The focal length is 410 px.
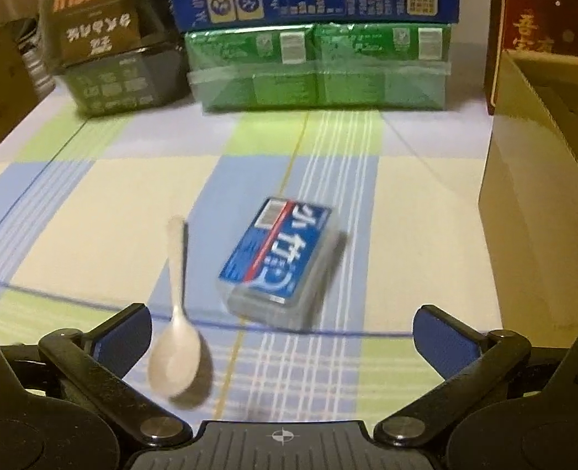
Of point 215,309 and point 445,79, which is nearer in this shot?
point 215,309

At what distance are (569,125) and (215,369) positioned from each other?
10.07 inches

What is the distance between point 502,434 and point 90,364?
2.98 inches

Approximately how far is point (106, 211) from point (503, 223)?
291 millimetres

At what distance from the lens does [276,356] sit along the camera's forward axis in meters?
0.221

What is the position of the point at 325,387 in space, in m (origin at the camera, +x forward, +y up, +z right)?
(0.204, -0.078, 0.019)

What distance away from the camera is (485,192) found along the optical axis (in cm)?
25.1

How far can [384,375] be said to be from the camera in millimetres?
204

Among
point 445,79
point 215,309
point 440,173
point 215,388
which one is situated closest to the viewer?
point 215,388

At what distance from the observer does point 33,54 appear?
102.7cm

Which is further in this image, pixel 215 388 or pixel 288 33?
pixel 288 33

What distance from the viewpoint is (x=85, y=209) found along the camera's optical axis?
32.6cm

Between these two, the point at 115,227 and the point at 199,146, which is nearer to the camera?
the point at 115,227

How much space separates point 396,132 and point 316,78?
0.284 ft

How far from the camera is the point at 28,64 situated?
39.82 inches

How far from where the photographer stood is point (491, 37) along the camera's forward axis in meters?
0.327

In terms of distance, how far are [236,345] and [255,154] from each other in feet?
0.571

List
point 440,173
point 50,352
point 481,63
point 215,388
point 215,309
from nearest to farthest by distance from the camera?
point 50,352, point 215,388, point 215,309, point 440,173, point 481,63

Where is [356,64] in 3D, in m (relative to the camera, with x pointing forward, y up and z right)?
(0.338, 0.147, 0.059)

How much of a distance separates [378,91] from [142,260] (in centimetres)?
24.7

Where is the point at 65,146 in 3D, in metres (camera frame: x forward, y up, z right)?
(0.404, 0.094, -0.244)

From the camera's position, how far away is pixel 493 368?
75 mm

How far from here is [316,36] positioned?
32.9 cm
